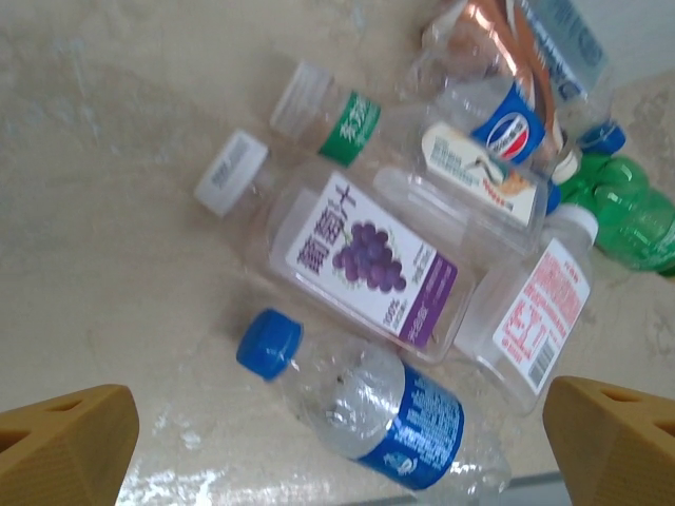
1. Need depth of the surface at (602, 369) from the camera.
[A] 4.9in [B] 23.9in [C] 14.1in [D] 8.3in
C
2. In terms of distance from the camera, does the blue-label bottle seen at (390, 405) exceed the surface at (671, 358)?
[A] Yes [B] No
B
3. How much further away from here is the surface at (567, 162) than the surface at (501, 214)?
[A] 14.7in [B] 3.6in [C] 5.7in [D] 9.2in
B
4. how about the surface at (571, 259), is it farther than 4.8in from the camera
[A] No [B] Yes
B
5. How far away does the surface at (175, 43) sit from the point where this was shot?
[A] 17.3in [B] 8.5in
B
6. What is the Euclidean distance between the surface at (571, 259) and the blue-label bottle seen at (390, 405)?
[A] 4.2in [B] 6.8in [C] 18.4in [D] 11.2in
B
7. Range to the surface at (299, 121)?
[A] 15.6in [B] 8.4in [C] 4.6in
B
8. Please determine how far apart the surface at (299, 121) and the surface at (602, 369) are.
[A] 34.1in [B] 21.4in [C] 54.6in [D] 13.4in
D
